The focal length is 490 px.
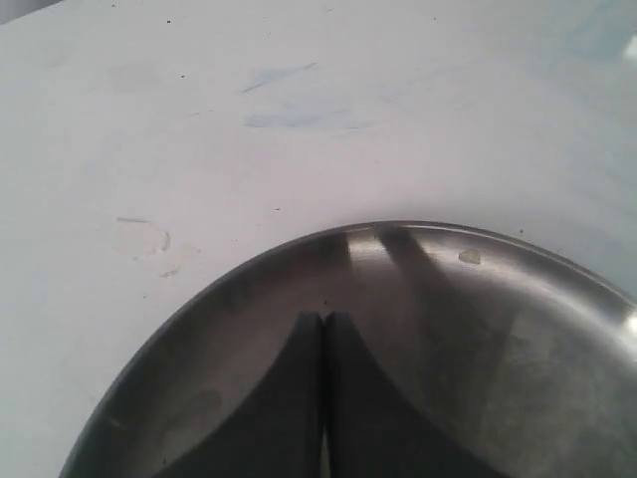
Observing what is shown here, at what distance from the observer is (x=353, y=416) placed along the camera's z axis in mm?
74

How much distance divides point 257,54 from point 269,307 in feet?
0.632

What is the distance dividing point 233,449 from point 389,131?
24.7cm

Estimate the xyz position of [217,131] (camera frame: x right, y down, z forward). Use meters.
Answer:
(-0.058, -0.050, 0.289)

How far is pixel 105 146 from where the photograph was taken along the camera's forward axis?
0.920 ft

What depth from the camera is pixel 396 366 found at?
0.206m

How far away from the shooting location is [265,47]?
0.341 m

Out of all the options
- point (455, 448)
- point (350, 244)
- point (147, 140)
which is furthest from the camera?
point (147, 140)

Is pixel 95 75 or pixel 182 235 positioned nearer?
pixel 182 235

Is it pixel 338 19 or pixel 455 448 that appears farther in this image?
pixel 338 19

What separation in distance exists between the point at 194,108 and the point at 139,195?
0.073 meters

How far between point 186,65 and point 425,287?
0.217 metres

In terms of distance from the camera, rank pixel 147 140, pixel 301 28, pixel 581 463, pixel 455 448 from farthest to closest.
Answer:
1. pixel 301 28
2. pixel 147 140
3. pixel 581 463
4. pixel 455 448

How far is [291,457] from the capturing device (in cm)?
6.2

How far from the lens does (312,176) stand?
269 mm

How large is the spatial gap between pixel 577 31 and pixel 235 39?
0.243m

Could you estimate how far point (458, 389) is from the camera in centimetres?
20.2

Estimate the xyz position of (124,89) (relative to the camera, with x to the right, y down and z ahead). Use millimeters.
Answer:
(-121, -80, 312)

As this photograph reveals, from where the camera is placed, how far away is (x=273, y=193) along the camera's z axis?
26.1 cm

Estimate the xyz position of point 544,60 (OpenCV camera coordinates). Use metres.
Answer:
(0.153, -0.105, 0.332)

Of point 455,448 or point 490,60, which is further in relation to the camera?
point 490,60

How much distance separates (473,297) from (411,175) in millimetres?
79

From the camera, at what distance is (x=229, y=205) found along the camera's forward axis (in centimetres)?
25.5
